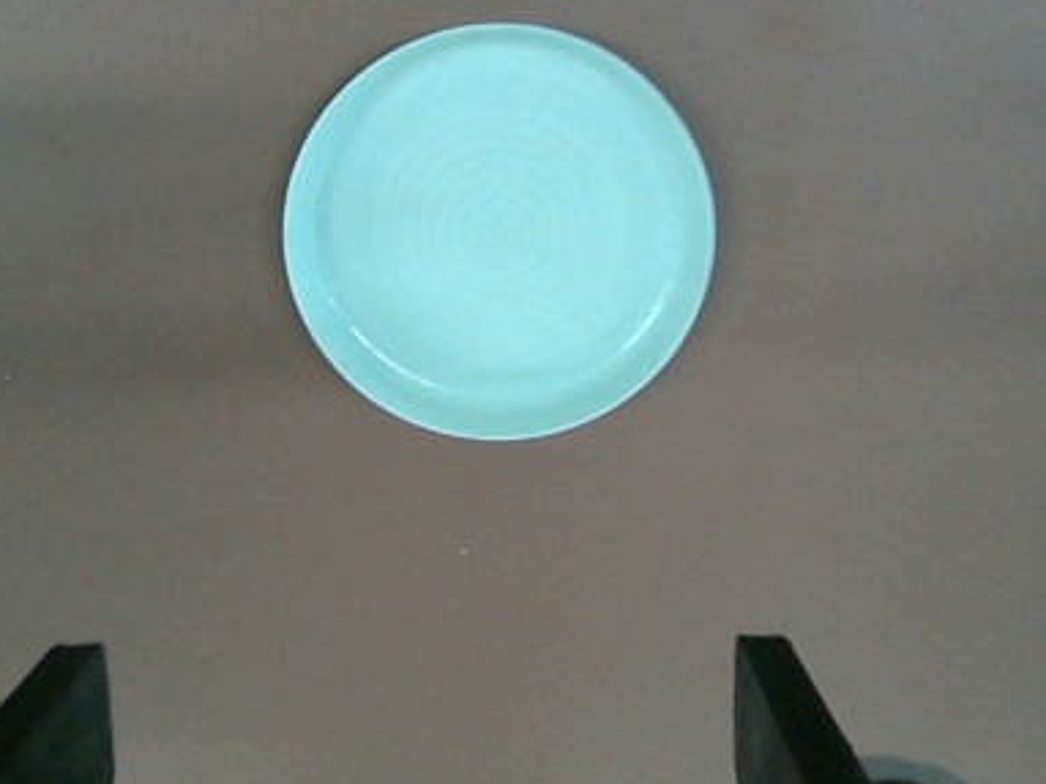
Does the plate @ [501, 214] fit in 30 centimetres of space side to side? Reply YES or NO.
YES

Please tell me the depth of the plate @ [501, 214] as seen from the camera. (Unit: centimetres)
Approximately 46.7 centimetres

